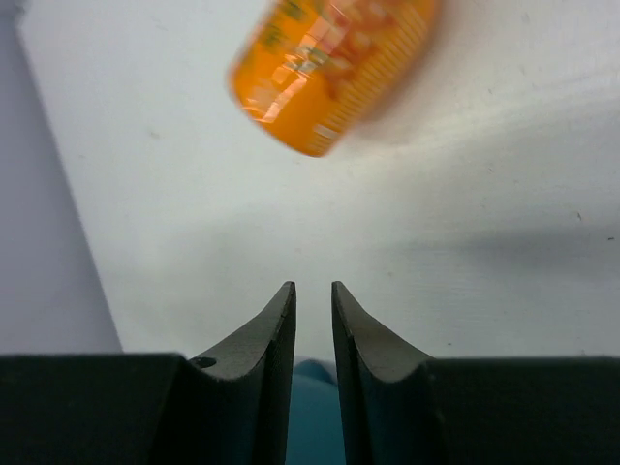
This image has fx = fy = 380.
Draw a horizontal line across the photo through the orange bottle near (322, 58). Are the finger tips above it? No.
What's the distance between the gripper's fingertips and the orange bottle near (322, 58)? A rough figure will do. Looks like 8 centimeters.
